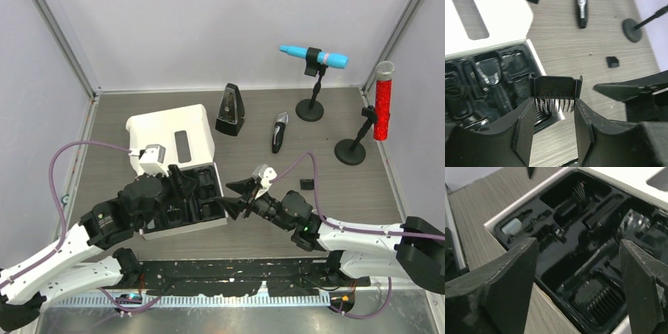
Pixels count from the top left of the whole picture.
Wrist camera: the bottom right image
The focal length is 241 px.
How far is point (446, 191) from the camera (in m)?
0.628
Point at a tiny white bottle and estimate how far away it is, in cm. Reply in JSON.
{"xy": [510, 227], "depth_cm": 38.9}
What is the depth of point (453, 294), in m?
0.063
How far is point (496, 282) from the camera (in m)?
0.087
